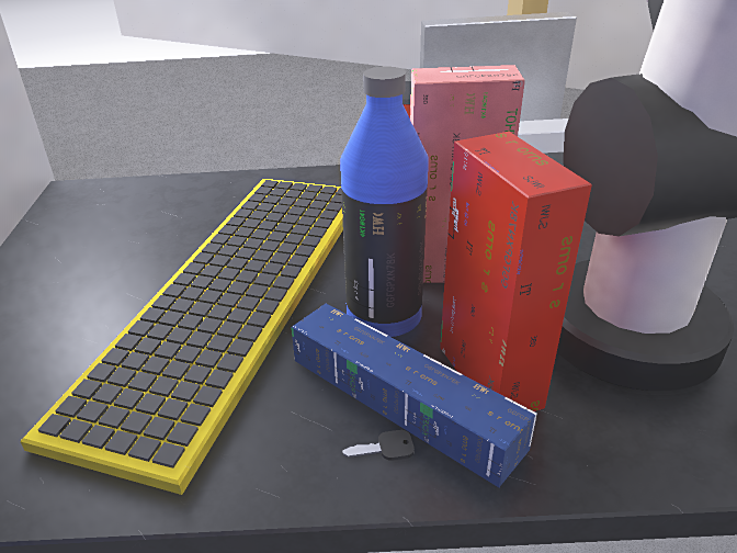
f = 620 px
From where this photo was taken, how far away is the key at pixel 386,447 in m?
0.437 m.

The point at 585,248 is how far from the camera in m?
0.651 m.

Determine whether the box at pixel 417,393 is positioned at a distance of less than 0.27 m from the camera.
Nope.

